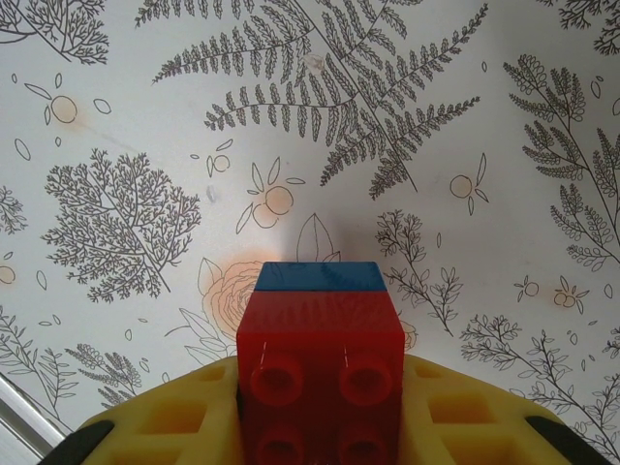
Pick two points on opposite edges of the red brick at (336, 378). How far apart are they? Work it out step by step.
Physical span ≈ 3.4 cm
Opposite edges: (239, 378), (401, 378)
Apparent span = 401 − 239 = 162 px
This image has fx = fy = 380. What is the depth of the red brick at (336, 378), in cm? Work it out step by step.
Distance from the camera = focal length × physical span / apparent span = 380 × 3.4 / 162 = 8.0 cm
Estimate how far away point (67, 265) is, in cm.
14.9
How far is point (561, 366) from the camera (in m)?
0.16
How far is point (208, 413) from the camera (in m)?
0.07
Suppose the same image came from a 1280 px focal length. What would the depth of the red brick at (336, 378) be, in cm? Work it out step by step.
Distance from the camera = focal length × physical span / apparent span = 1280 × 3.4 / 162 = 26.9 cm
